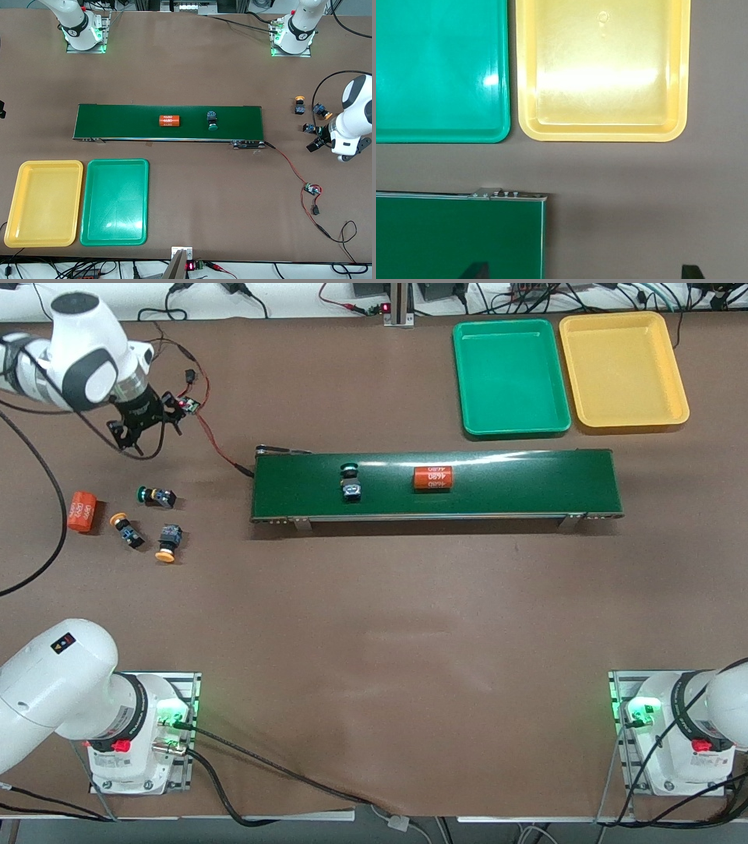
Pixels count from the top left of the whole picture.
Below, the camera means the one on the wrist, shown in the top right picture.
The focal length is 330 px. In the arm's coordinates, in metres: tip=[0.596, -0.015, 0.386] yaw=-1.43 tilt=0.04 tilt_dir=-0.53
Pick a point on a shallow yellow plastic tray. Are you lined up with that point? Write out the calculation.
Shallow yellow plastic tray: pixel (602, 42)
Going straight down, the gripper lands at: (595, 170)
Error right in the picture ≈ 0.014 m
Error up in the picture ≈ 0.207 m
Picture right, in the arm's axes = (cos(yaw), sin(yaw)) = (cos(-1.43), sin(-1.43)) = (0.140, -0.990)
Picture up, in the arm's axes = (-sin(yaw), cos(yaw)) = (0.990, 0.140)
Move = error right × picture right + error up × picture up = 0.014 × (0.140, -0.990) + 0.207 × (0.990, 0.140) = (0.207, 0.015) m
New position = tip + move = (0.596, -0.015) + (0.207, 0.015) = (0.803, 0.000) m
Distance to move = √(0.207² + 0.015²) = 0.208 m
Lined up (within 0.02 m)? 0.208 ≥ 0.02, so no
